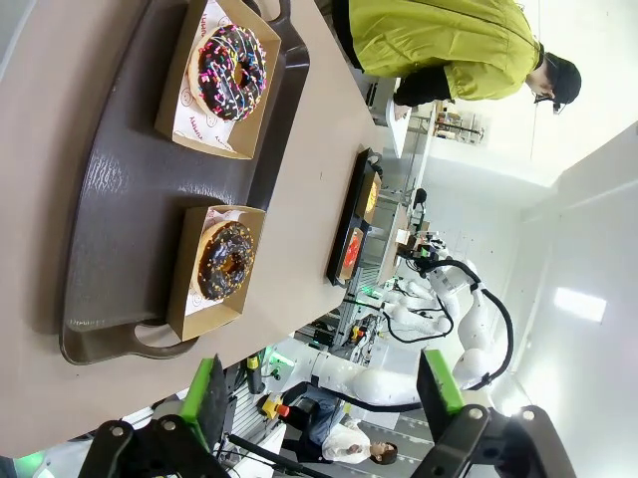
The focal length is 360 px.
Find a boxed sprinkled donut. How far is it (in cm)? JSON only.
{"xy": [220, 234], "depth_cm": 37.2}
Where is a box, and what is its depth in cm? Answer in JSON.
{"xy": [177, 104], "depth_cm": 25.4}
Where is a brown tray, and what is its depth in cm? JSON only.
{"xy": [143, 178], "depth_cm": 28.7}
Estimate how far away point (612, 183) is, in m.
2.390
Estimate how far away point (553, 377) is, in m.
2.669
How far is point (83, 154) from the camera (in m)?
0.221
